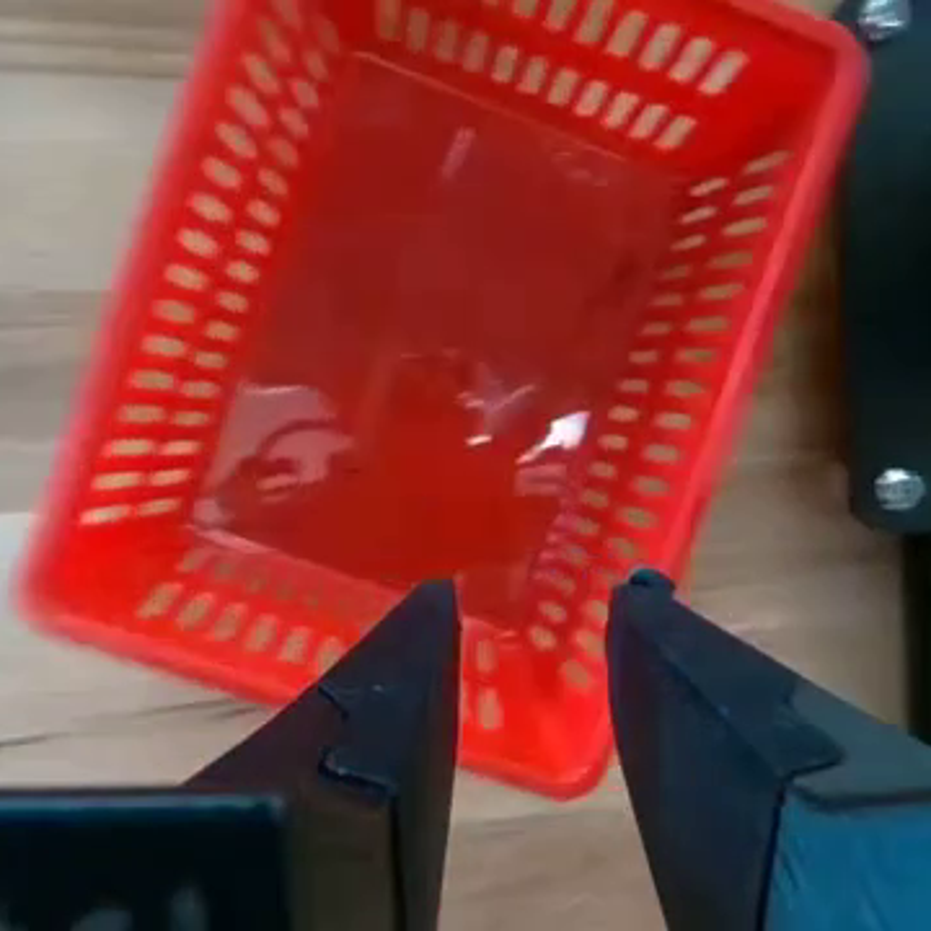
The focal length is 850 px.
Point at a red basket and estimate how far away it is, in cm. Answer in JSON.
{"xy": [484, 205], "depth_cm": 20.6}
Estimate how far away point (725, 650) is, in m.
0.083
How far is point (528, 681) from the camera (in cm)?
19.0
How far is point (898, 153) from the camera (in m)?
0.189
